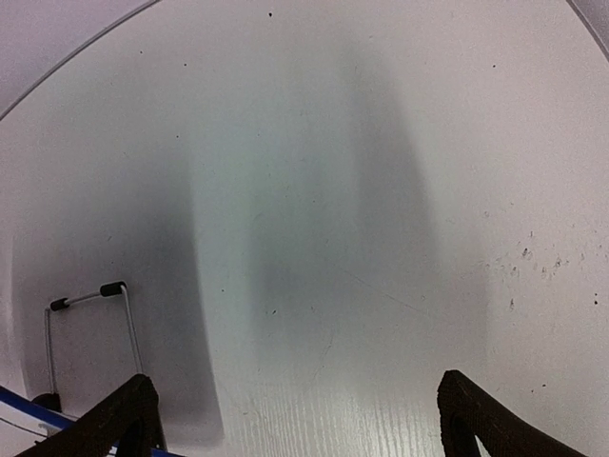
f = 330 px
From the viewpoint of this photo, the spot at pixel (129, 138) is 11.6 inches away.
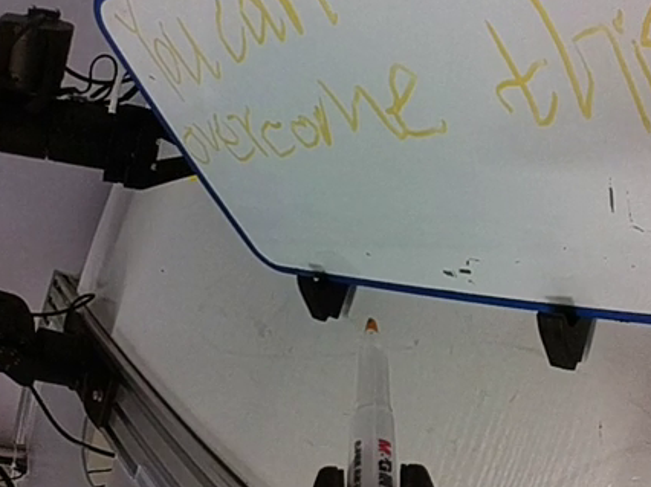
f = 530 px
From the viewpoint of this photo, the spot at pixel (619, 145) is 5.7 inches away.
